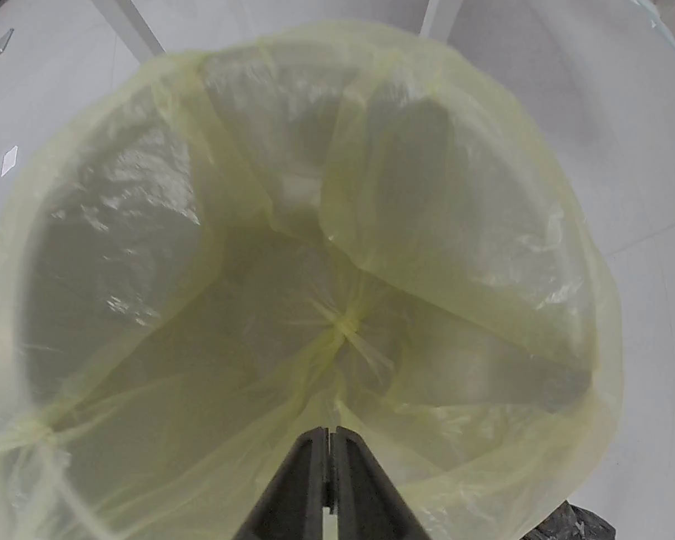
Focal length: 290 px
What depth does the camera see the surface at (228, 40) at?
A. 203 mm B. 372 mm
B
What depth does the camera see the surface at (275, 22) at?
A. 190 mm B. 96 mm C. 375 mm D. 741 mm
C
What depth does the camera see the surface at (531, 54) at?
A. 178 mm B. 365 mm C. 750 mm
B
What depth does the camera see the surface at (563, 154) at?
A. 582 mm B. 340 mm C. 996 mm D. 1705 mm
B
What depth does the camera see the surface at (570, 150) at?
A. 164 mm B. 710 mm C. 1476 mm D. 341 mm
D
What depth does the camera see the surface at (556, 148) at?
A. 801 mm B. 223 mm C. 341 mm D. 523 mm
C
